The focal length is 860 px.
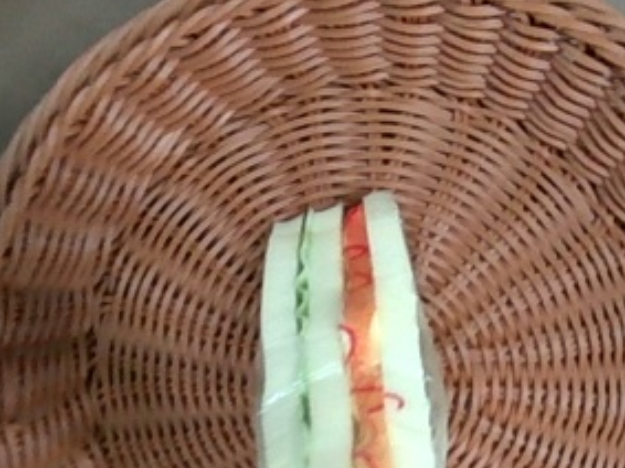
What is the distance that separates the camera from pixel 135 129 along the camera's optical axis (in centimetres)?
30.8

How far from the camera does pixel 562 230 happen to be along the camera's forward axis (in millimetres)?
315

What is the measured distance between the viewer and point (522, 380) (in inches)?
12.23

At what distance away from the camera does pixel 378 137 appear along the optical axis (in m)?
0.320

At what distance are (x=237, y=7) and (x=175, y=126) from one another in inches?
2.13

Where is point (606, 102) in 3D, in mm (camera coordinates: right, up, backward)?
(98, 43, -290)

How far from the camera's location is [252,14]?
0.291m

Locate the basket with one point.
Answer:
(619, 248)

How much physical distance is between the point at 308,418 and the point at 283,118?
4.92 inches

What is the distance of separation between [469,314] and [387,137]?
71mm

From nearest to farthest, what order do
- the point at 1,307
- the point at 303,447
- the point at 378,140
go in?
1. the point at 303,447
2. the point at 1,307
3. the point at 378,140

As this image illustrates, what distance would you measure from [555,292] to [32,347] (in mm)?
192

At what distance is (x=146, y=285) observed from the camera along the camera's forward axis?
12.88 inches

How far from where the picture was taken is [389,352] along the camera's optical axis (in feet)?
0.841

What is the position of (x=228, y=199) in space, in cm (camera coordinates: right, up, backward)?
(-3.1, 1.2, -32.5)

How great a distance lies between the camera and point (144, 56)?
28.7 cm

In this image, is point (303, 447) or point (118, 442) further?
point (118, 442)

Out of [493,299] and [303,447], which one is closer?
[303,447]
